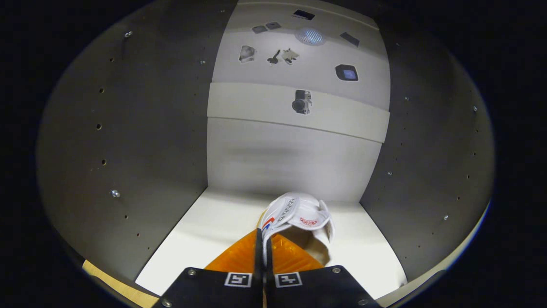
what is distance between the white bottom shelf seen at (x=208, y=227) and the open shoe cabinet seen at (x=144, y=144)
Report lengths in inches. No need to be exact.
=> It's about 6 in.
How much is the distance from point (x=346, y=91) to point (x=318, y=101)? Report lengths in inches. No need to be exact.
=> About 2 in.
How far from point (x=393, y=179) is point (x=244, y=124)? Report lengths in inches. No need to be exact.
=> Around 11 in.
